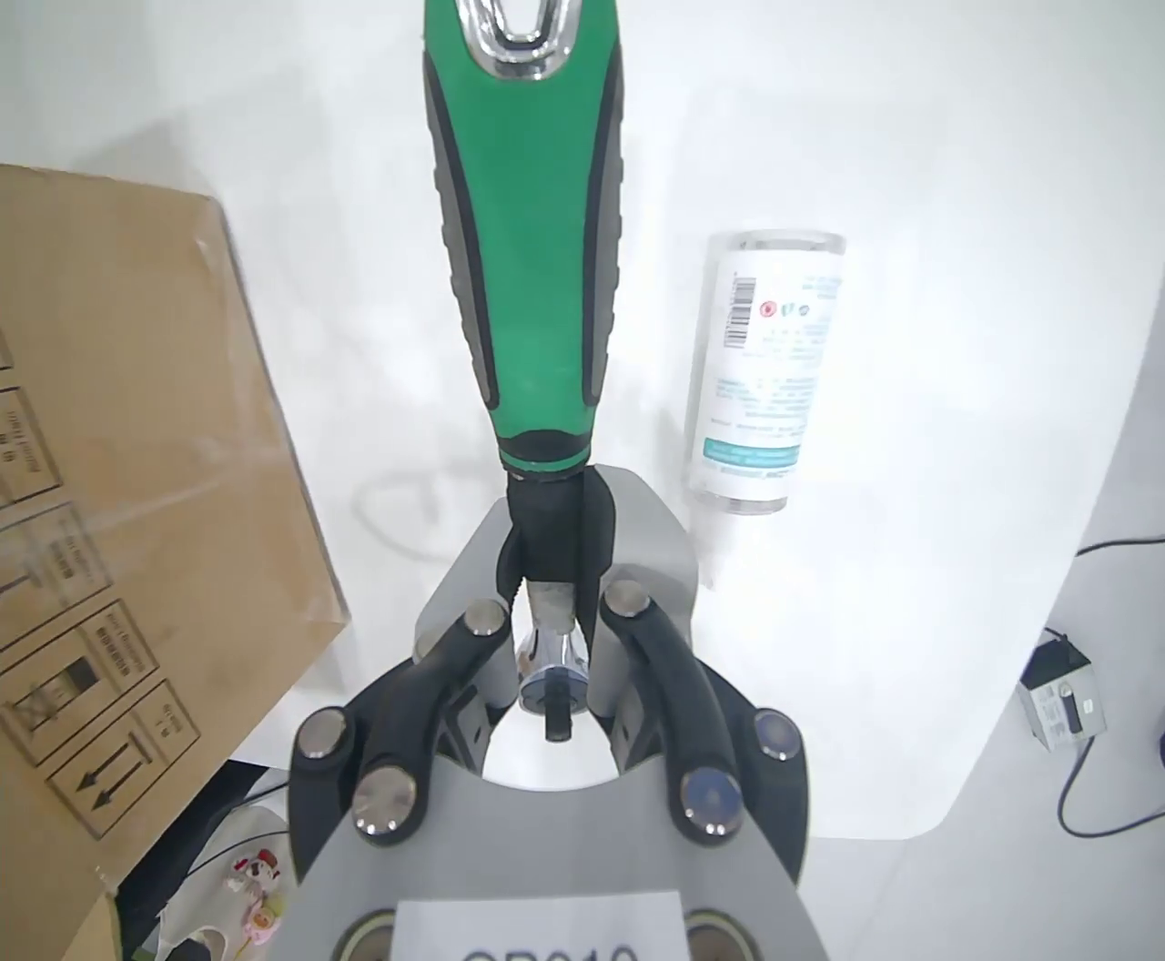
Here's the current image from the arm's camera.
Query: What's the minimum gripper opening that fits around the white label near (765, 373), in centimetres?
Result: Close to 4 cm.
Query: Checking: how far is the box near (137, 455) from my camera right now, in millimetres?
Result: 164 mm from the camera.
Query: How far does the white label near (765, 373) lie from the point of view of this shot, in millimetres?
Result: Looks like 145 mm.
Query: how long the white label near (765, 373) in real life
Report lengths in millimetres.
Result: 85 mm, roughly.
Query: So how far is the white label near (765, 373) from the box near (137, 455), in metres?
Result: 0.23 m
